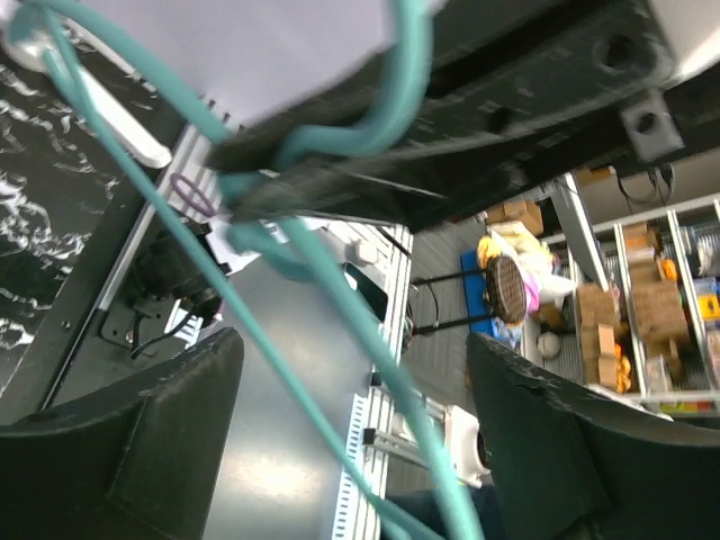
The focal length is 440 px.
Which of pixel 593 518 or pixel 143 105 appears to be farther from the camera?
pixel 143 105

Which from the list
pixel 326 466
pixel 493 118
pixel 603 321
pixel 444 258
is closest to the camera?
pixel 493 118

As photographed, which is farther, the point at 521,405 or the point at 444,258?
the point at 444,258

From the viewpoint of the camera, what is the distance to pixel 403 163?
14.0 cm

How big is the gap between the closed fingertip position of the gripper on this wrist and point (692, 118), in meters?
0.149

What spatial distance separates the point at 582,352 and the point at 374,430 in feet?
10.234

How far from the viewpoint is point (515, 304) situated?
85.16 inches

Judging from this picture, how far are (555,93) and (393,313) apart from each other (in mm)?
859

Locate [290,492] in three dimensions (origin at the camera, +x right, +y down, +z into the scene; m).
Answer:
(-0.107, 0.330, 0.661)

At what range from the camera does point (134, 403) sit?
0.252 feet

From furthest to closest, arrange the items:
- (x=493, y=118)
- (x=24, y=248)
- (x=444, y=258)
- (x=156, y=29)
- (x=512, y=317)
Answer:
(x=444, y=258)
(x=512, y=317)
(x=156, y=29)
(x=24, y=248)
(x=493, y=118)

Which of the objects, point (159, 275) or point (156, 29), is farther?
point (156, 29)

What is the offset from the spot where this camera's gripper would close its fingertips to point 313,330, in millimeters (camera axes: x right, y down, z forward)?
(-83, 79, 622)

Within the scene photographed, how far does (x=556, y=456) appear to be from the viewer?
0.076m

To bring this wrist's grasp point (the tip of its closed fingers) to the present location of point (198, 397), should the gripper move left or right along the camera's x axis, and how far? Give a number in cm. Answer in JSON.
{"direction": "left", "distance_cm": 3.4}

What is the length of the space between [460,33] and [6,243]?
1.712ft

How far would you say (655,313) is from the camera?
3.332 metres

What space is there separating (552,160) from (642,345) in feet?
12.636

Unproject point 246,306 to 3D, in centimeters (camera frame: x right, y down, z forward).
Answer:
(-17.6, 5.0, 67.2)

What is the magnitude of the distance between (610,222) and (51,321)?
4.468m

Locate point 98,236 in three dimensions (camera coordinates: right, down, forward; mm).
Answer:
(-319, -45, 527)

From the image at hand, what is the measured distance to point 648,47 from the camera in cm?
10.6

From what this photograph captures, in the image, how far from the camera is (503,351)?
11.2 cm

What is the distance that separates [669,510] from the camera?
2.10 inches

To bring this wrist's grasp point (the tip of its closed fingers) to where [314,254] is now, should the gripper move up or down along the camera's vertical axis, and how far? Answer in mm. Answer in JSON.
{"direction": "up", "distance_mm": 25}

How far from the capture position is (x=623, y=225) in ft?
12.944

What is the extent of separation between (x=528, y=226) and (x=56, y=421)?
3709 millimetres
